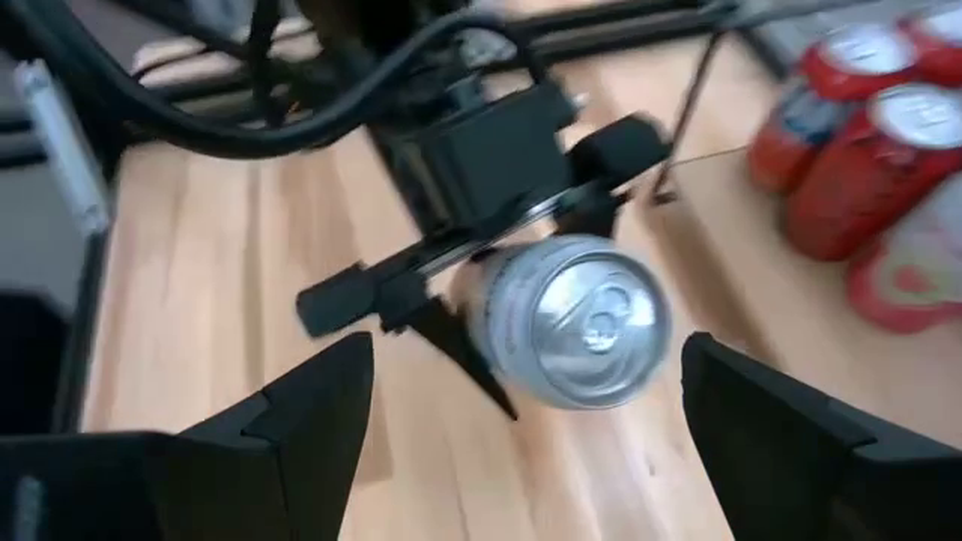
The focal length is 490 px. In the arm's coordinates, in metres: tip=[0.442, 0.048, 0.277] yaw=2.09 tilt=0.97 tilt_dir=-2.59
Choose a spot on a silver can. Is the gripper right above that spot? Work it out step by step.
Silver can: at (562, 307)
Where the gripper would land: (516, 527)
Error right in the image ~ 0.013 m
Error up in the image ~ 0.035 m
Image right, in the arm's axes = (cos(yaw), sin(yaw)) = (cos(2.09), sin(2.09)) = (-0.496, 0.868)
Image up, in the arm's axes = (-sin(yaw), cos(yaw)) = (-0.868, -0.496)
Move = error right * image right + error up * image up = 0.013 * (-0.496, 0.868) + 0.035 * (-0.868, -0.496) = (-0.037, -0.006) m
New position = tip + move = (0.442, 0.048) + (-0.037, -0.006) = (0.405, 0.042) m
Distance to move = sqrt((-0.037)**2 + (-0.006)**2) = 0.037 m
Lined up (within 0.02 m)? 0.037 >= 0.02, so no
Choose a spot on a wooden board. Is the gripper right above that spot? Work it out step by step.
Wooden board: at (890, 373)
Where the gripper would land: (516, 527)
Error right in the image ~ 0.259 m
Error up in the image ~ 0.087 m
Image right, in the arm's axes = (cos(yaw), sin(yaw)) = (cos(2.09), sin(2.09)) = (-0.496, 0.868)
Image up, in the arm's axes = (-sin(yaw), cos(yaw)) = (-0.868, -0.496)
Move = error right * image right + error up * image up = 0.259 * (-0.496, 0.868) + 0.087 * (-0.868, -0.496) = (-0.204, 0.182) m
New position = tip + move = (0.442, 0.048) + (-0.204, 0.182) = (0.238, 0.230) m
Distance to move = sqrt((-0.204)**2 + 0.182**2) = 0.273 m
Lined up (within 0.02 m)? 0.273 >= 0.02, so no
